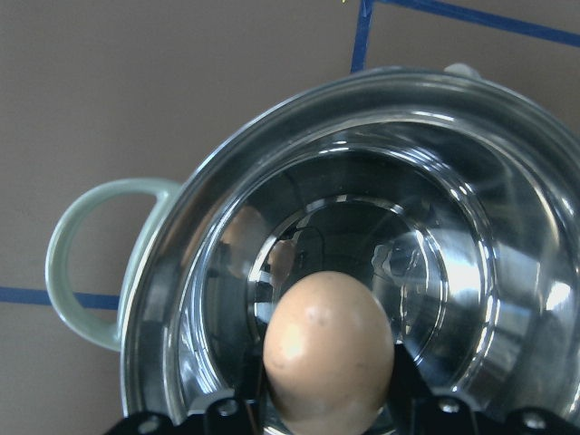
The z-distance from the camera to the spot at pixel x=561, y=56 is 33.4cm.
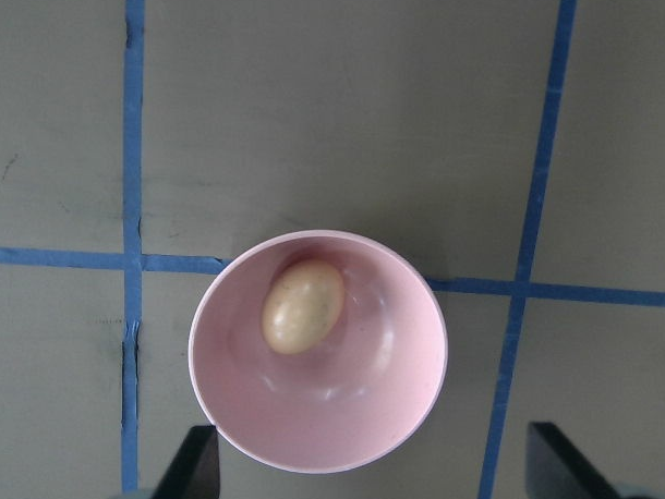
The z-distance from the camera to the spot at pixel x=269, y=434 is 28.1cm.
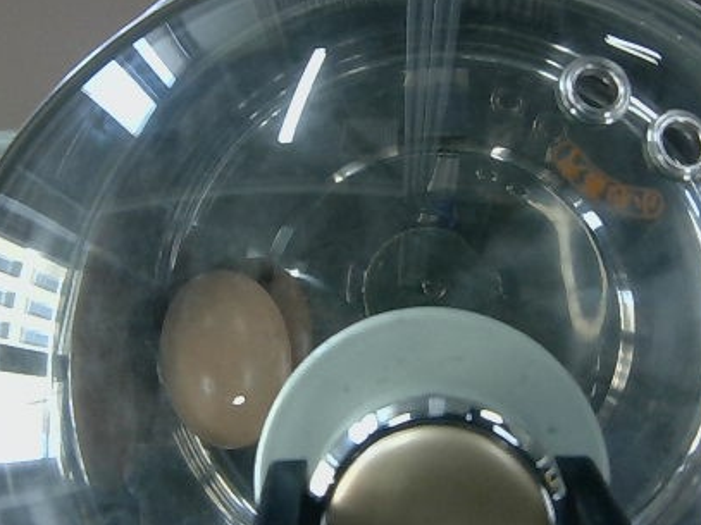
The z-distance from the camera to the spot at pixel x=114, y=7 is 32.2cm.
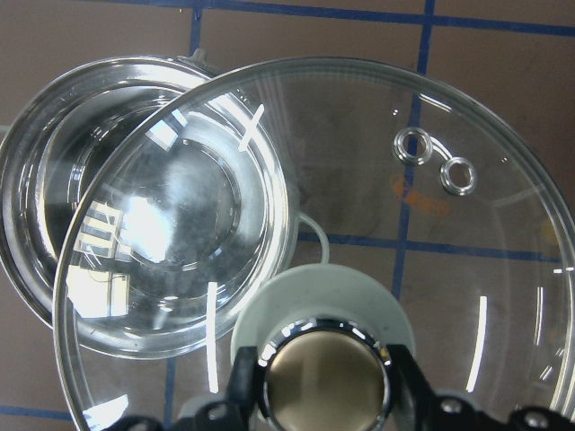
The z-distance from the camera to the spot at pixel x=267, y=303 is 15.7cm.
